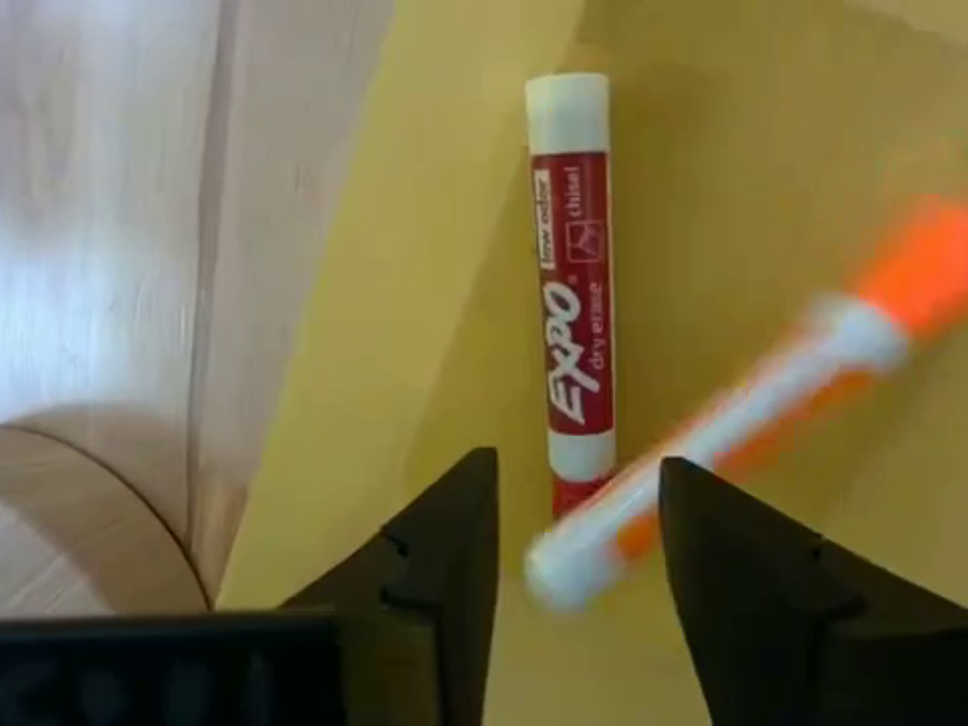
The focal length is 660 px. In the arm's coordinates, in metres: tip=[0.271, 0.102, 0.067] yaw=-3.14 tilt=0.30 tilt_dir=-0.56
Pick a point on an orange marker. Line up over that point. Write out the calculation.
Orange marker: at (948, 265)
Going straight down, the gripper lands at: (635, 379)
Gap right in the picture ≈ 0.075 m
Gap up in the picture ≈ 0.034 m
Picture right, in the arm's axes = (cos(yaw), sin(yaw)) = (cos(-3.14), sin(-3.14)) = (-1.000, -0.002)
Picture up, in the arm's axes = (-sin(yaw), cos(yaw)) = (0.002, -1.000)
Move = gap right * picture right + gap up * picture up = 0.075 * (-1.000, -0.002) + 0.034 * (0.002, -1.000) = (-0.075, -0.034) m
Target = tip + move = (0.271, 0.102) + (-0.075, -0.034) = (0.196, 0.068) m
Length of the move = sqrt((-0.075)^2 + (-0.034)^2) = 0.082 m
Lined up before moving (within 0.02 m)? 0.082 >= 0.02, so no
